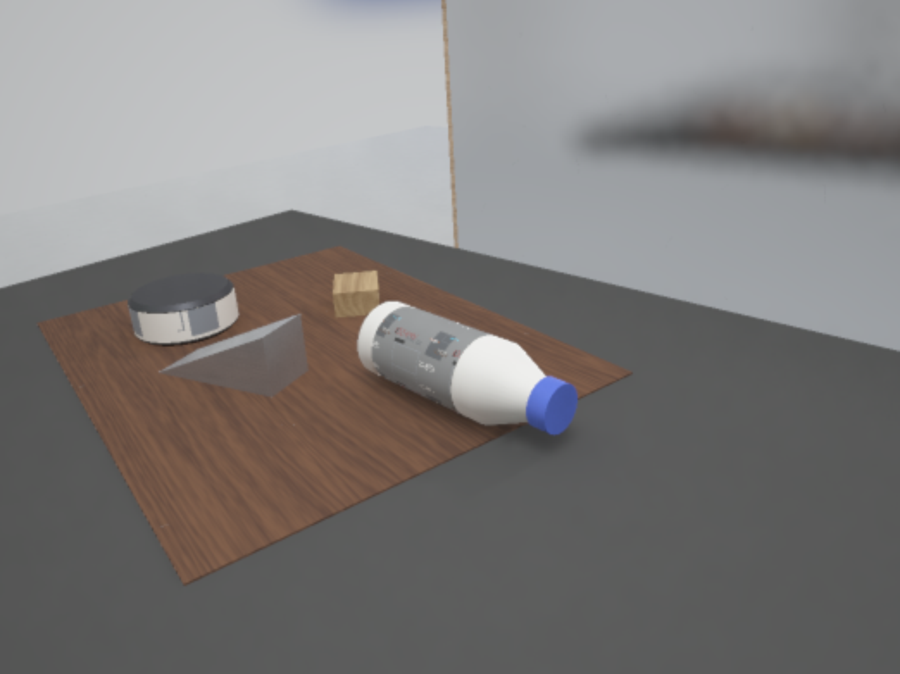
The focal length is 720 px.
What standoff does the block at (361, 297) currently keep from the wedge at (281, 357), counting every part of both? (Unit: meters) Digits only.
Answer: 0.090
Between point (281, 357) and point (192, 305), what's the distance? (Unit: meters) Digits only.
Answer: 0.120
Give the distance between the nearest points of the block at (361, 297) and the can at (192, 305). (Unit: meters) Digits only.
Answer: 0.083
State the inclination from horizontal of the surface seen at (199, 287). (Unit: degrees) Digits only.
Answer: 0
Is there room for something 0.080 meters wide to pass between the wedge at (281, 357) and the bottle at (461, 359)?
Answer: Nope.
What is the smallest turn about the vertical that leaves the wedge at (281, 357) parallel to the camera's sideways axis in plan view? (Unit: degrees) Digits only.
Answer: 25
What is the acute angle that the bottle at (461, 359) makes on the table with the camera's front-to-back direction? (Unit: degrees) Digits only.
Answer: 43
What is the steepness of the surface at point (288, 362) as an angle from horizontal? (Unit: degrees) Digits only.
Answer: 90
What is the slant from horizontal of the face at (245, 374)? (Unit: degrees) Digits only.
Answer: 90
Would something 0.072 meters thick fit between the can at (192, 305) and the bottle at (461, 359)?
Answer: Yep.
